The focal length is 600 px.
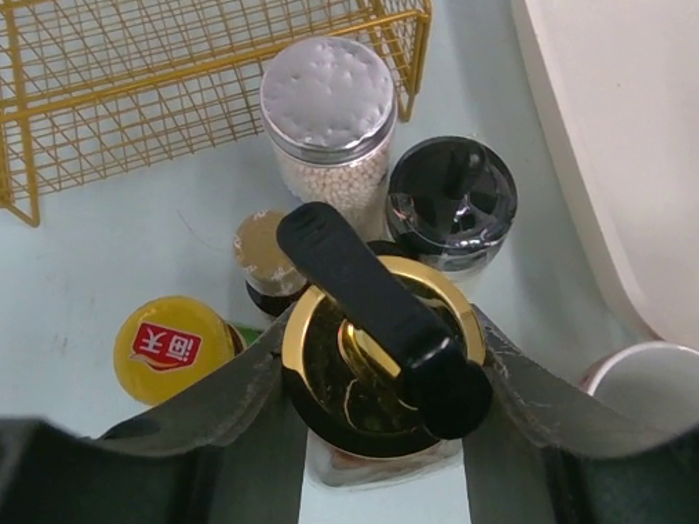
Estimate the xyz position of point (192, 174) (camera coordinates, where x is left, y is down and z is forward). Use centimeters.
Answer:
(10.4, -5.9, 40.3)

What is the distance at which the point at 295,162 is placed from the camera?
25.9 cm

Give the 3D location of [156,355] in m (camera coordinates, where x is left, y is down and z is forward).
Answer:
(0.056, 0.027, 0.177)

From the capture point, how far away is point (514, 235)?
383mm

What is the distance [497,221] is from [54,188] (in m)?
0.295

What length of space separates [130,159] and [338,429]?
34.6cm

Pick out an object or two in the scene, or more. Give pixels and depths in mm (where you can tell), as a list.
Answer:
- black-lidded jar (451, 197): 269 mm
- yellow-capped bottle (171, 346): 178 mm
- bead-filled jar (327, 122): 244 mm
- glass grinder jar (374, 377)

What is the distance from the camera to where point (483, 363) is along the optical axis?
4.17 inches

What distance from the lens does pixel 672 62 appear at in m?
0.415

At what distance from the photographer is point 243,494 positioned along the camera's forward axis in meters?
0.075

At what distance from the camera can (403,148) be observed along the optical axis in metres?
0.403

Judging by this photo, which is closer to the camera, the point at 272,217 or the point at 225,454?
the point at 225,454

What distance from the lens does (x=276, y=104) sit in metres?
0.247

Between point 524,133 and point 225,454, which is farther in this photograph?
point 524,133

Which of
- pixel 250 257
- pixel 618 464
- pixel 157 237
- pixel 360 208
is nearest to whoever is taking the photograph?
pixel 618 464

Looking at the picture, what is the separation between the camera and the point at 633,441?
6.5cm

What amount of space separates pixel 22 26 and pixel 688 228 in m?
0.489

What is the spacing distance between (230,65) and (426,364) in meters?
0.240
